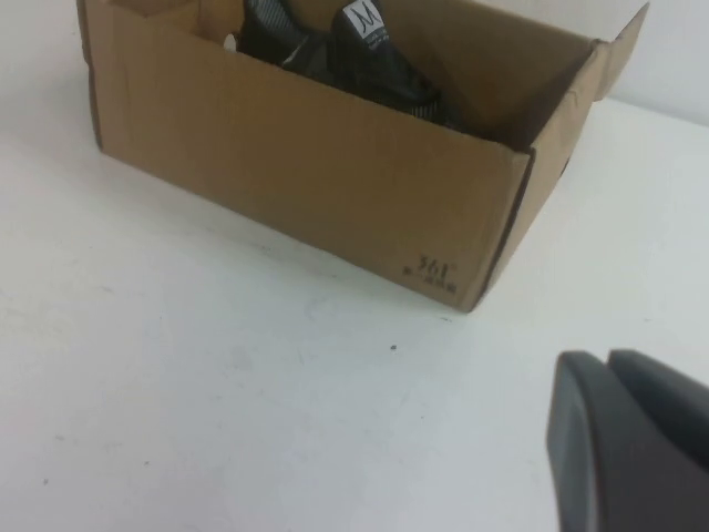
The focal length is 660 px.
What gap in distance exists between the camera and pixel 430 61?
578 mm

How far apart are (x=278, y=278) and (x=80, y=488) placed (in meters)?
0.180

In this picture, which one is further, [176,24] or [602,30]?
[602,30]

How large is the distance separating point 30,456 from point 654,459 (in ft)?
1.018

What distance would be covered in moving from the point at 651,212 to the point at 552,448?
0.518m

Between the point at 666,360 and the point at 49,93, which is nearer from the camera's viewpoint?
the point at 666,360

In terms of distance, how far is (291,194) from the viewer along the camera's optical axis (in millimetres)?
458

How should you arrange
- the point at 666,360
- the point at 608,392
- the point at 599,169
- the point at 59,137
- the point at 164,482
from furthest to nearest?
the point at 599,169 → the point at 59,137 → the point at 666,360 → the point at 164,482 → the point at 608,392

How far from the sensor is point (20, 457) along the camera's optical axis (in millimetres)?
318

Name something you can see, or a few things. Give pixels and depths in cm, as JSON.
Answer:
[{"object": "box", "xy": [299, 166], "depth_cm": 44.0}]

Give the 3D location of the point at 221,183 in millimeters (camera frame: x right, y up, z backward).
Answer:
(-90, 66, -486)

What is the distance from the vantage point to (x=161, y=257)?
0.440 metres

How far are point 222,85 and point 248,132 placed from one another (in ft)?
0.110

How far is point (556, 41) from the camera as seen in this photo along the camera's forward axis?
52.2 cm

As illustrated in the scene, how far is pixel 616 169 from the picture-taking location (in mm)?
629

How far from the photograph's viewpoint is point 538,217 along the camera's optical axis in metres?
0.547

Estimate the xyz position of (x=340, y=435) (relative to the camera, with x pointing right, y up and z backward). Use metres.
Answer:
(-0.002, -0.086, -0.356)

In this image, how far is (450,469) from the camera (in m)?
0.350
